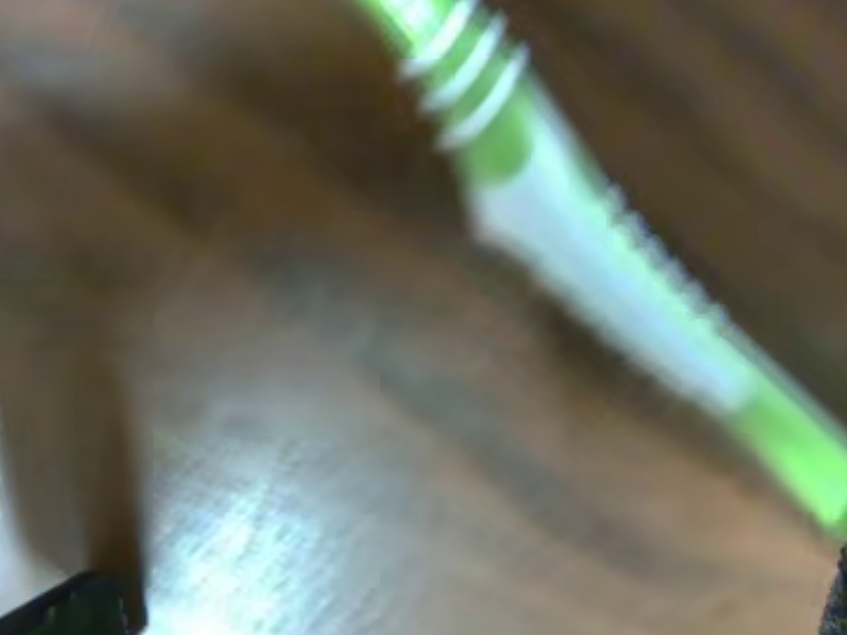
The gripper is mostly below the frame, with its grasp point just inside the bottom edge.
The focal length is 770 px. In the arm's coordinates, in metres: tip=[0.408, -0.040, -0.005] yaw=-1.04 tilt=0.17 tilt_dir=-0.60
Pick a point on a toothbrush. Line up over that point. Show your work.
Toothbrush: pixel (546, 206)
Where the gripper would land: (444, 565)
Offset right in the picture ≈ 0.011 m
Offset up in the picture ≈ 0.049 m
Picture right, in the arm's axes = (cos(yaw), sin(yaw)) = (cos(-1.04), sin(-1.04)) = (0.506, -0.862)
Picture up, in the arm's axes = (-sin(yaw), cos(yaw)) = (0.862, 0.506)
Move = offset right × picture right + offset up × picture up = 0.011 × (0.506, -0.862) + 0.049 × (0.862, 0.506) = (0.048, 0.015) m
Goal = tip + move = (0.408, -0.040) + (0.048, 0.015) = (0.456, -0.025) m
Length of the move = √(0.048² + 0.015²) = 0.050 m
Lined up before moving (within 0.02 m)? 0.050 ≥ 0.02, so no
